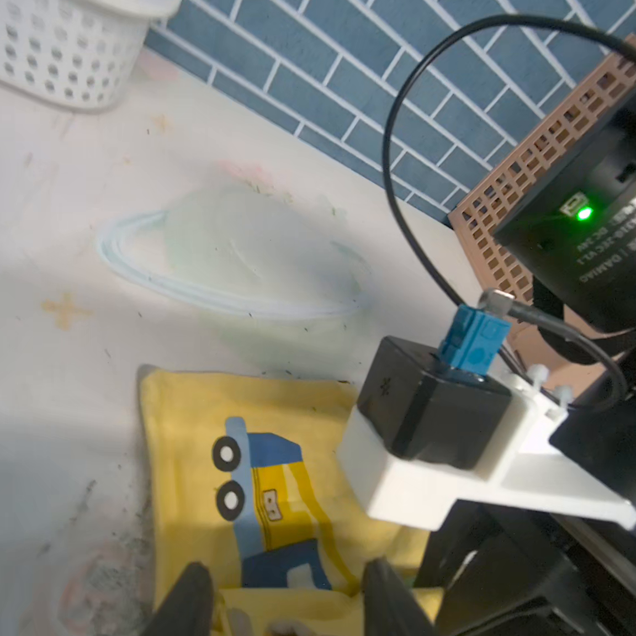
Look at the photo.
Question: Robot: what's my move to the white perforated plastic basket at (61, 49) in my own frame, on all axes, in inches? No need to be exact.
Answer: Left by 6 inches, up by 6 inches, forward by 9 inches

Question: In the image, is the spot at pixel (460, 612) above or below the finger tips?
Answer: Below

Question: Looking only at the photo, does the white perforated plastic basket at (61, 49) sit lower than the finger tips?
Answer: No

